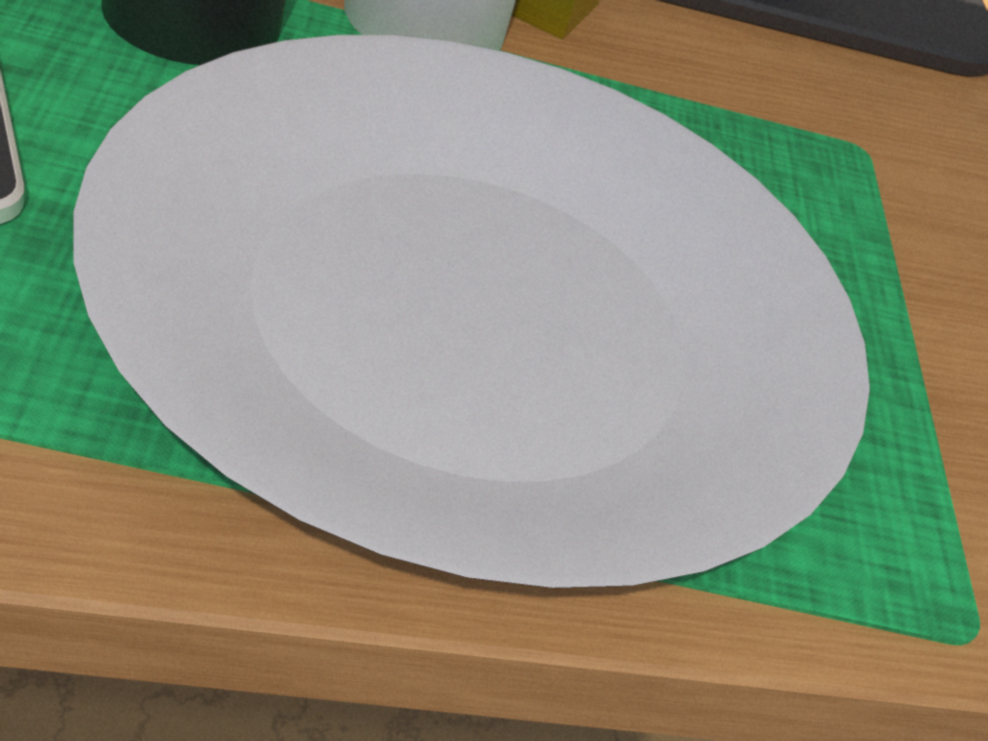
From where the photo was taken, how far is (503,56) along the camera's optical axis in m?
0.451

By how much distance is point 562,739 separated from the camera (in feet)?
3.565

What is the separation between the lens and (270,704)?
1.044m

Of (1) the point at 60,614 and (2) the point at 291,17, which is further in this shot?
(2) the point at 291,17

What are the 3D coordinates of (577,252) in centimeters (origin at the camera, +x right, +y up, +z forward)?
(2.6, 3.6, 41.9)

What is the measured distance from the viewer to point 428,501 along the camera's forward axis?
0.325 metres

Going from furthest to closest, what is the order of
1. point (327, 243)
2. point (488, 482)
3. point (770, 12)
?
point (770, 12) → point (327, 243) → point (488, 482)

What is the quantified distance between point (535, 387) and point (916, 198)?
0.206 metres

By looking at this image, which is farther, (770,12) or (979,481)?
(770,12)

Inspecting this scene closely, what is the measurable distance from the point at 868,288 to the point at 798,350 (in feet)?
0.243

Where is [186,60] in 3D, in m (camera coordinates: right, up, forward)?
(-0.100, 0.101, 0.444)

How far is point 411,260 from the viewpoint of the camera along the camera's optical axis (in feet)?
1.301

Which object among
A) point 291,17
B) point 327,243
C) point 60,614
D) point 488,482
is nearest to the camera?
point 60,614

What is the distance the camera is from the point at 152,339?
329 millimetres

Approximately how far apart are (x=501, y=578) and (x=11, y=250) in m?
0.166

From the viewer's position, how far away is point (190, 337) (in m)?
0.341

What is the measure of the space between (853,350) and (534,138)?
0.414 feet

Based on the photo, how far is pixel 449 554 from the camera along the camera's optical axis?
30.0cm

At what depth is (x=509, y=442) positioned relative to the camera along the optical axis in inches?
13.94

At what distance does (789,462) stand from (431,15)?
0.210m

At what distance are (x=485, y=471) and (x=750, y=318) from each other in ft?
0.346

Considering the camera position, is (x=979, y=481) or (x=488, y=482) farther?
(x=979, y=481)

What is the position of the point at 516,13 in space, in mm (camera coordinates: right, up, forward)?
(9, 136, 523)
